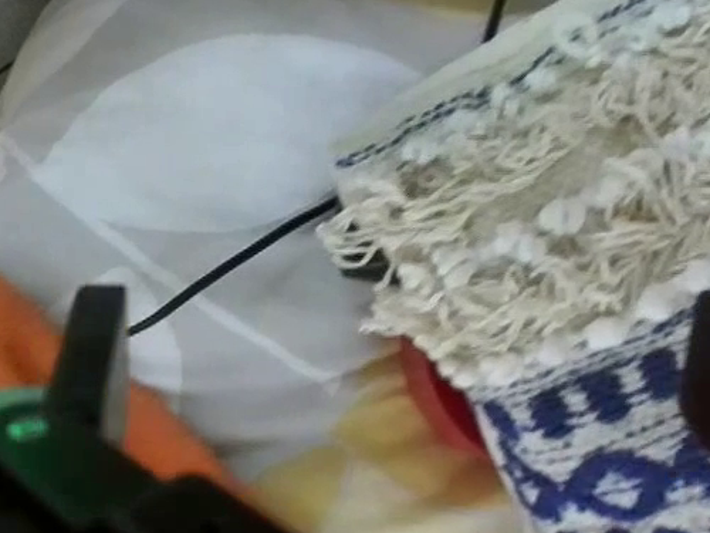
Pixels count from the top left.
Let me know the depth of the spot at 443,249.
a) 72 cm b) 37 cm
b)

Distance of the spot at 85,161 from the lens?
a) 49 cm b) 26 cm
a)

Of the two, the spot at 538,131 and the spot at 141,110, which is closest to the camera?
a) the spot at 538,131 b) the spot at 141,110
a)

